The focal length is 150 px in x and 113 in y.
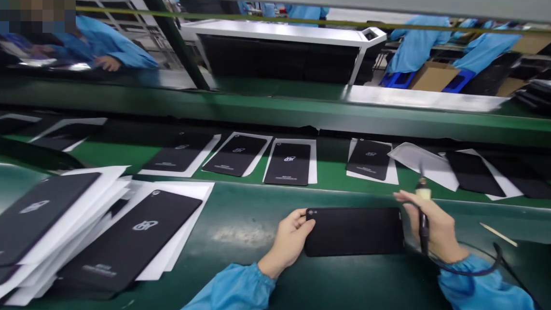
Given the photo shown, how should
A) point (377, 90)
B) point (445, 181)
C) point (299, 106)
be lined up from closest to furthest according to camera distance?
point (445, 181)
point (299, 106)
point (377, 90)

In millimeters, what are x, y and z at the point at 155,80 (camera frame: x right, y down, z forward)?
(-752, -626, 1193)

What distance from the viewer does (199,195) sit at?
433 mm

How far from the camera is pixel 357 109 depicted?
65.3cm

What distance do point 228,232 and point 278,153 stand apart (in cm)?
30.8

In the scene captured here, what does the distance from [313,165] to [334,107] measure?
421mm

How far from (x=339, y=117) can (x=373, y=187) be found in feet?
1.30

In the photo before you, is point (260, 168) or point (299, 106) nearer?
point (260, 168)

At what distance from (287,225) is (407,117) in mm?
731

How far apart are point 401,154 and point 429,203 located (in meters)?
0.34

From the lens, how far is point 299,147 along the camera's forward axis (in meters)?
0.54

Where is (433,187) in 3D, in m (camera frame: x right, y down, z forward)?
(0.473, 0.129, 0.370)

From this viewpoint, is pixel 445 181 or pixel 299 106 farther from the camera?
pixel 299 106

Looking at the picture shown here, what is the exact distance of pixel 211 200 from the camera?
422 mm

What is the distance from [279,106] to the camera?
69.0 centimetres

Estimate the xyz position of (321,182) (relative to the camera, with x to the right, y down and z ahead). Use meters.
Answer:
(0.134, 0.105, 0.425)

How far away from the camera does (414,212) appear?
0.758 feet

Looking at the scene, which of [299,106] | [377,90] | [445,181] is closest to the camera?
[445,181]

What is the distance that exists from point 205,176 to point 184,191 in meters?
0.07

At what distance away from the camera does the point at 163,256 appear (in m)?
0.34

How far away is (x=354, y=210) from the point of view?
311 millimetres

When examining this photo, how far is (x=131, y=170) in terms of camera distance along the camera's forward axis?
0.53m

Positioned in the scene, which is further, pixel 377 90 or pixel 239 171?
pixel 377 90
